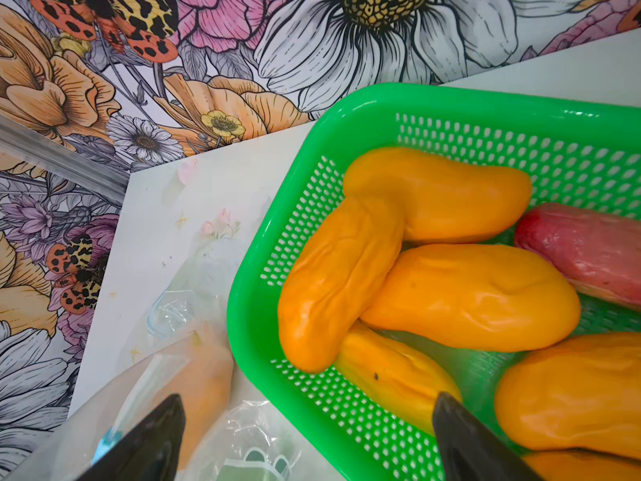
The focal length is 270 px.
the mangoes at pixel (472, 295) depth from viewpoint: 20cm.
the mangoes at pixel (472, 295) to pixel (59, 322) dist: 67cm.
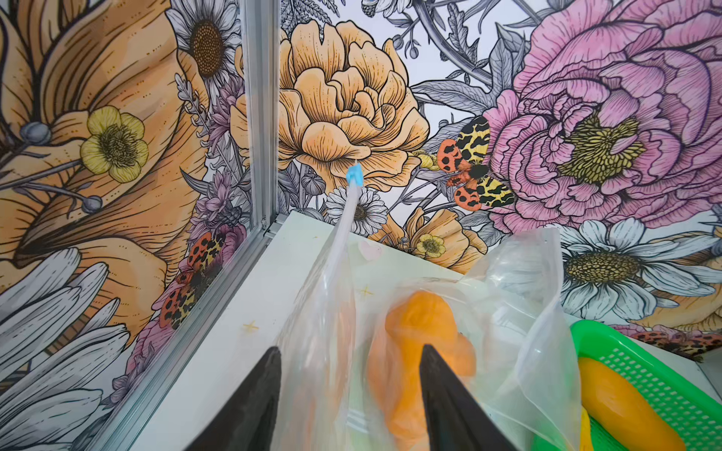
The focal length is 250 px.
pixel (555, 141) depth from viewpoint: 36cm.
pixel (125, 263) to pixel (555, 141) dist: 55cm.
